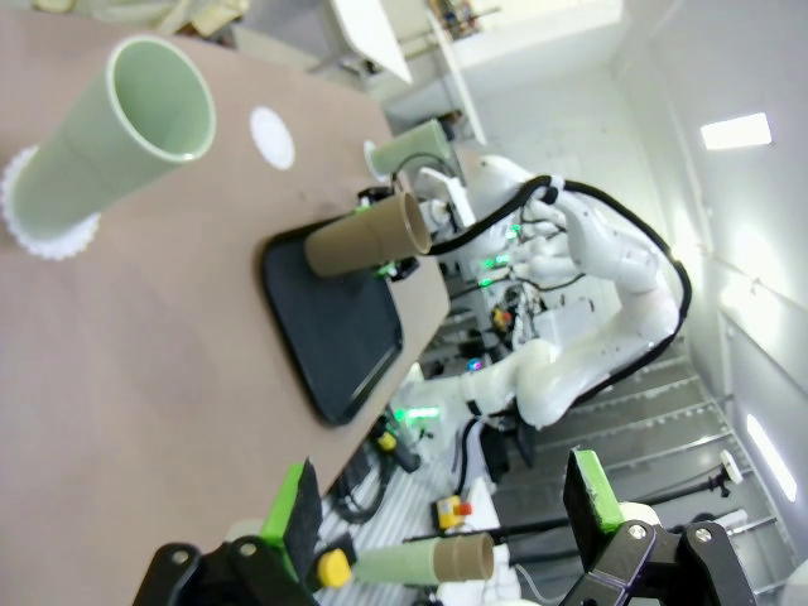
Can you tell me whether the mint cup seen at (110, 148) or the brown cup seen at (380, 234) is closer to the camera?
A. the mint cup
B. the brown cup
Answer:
A
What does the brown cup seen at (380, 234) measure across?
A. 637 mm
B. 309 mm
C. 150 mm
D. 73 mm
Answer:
D
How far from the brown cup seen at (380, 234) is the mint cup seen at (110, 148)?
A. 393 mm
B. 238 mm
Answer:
A
